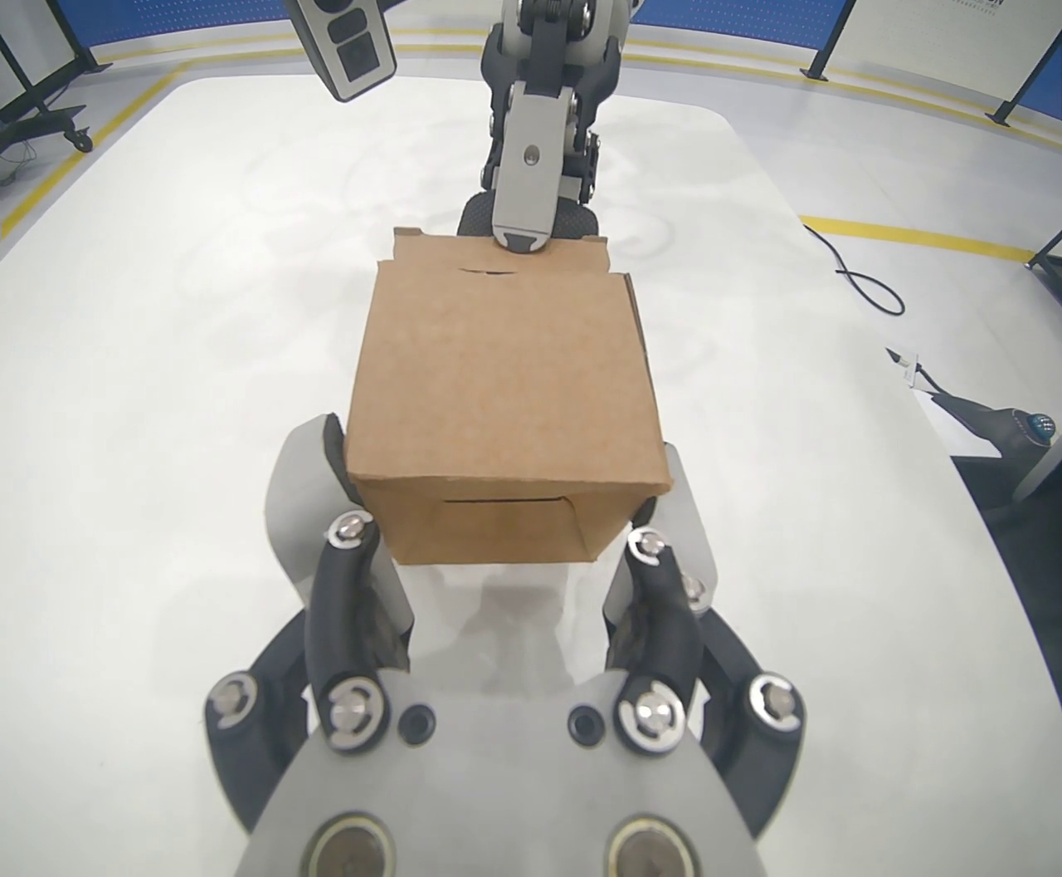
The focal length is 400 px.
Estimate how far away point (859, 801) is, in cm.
12.4
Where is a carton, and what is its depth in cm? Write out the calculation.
Location: (506, 390)
Edge pixels: (352, 397), (655, 394)
Span in the image = sqrt((655 - 352)^2 + (397 - 394)^2) = 303 px
Actual span ≈ 7.8 cm
Depth = focal length * actual span / span in the image = 400 * 7.8 / 303 = 10.3 cm
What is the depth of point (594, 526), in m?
0.112
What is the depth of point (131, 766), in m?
0.117
